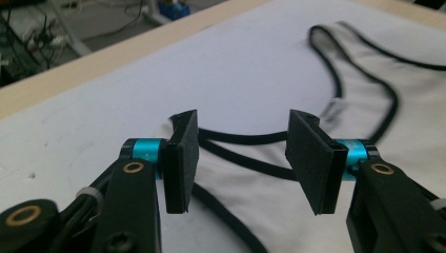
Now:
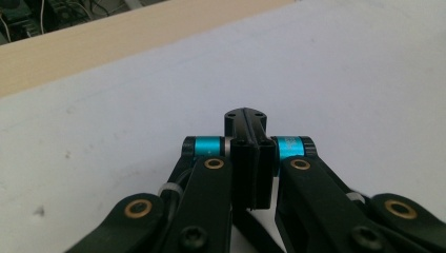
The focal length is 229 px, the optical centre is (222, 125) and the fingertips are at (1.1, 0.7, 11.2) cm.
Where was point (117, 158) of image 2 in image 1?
[79, 140]
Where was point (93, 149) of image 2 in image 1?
[62, 138]
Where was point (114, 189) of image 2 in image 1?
[78, 155]
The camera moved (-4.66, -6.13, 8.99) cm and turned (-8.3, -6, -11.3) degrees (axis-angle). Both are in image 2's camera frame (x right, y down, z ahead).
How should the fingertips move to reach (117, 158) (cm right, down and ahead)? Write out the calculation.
Match in image 1: (79, 140)
Lens distortion: small
Corrected for the turn = (79, 140) rotated by (8.3, 6, 11.3) degrees = (112, 82)
Disparity in y = 82 - 158 = -76 px
Pixels from centre = 82 - 125 = -43 px
Depth = (focal length * move down - pixels from centre * move ahead) / disparity = (229 * (-6.13) - (-43) * 8.99) / (-76) = (-1403.77 - (-386.57)) / (-76) = -1017.2 / (-76) = 13.4 cm
Right of the camera = (x - centre x) * depth / focal length = (117 - 222) * 13.4 / 229 = -6.1 cm
Down from the camera = (y - centre y) * depth / focal length = (158 - 125) * 13.4 / 229 = 1.9 cm
Offset = (right, down, depth) - fingertips = (-6.1, 1.9, 13.4) - (1.1, 0.7, 11.2) = (-7.2, 1.2, 2.2) cm
Is that point where the fingertips would close? no
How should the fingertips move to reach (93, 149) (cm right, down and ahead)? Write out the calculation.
Match in image 1: (62, 138)
Lens distortion: small
Corrected for the turn = (62, 138) rotated by (8.3, 6, 11.3) degrees = (97, 77)
Disparity in y = 77 - 149 = -72 px
Pixels from centre = 77 - 125 = -48 px
Depth = (focal length * move down - pixels from centre * move ahead) / disparity = (229 * (-6.13) - (-48) * 8.99) / (-72) = (-1403.77 - (-431.52)) / (-72) = -972.25 / (-72) = 13.5 cm
Right of the camera = (x - centre x) * depth / focal length = (93 - 222) * 13.5 / 229 = -7.6 cm
Down from the camera = (y - centre y) * depth / focal length = (149 - 125) * 13.5 / 229 = 1.4 cm
Offset = (right, down, depth) - fingertips = (-7.6, 1.4, 13.5) - (1.1, 0.7, 11.2) = (-8.7, 0.7, 2.3) cm
Is that point where the fingertips would close? no
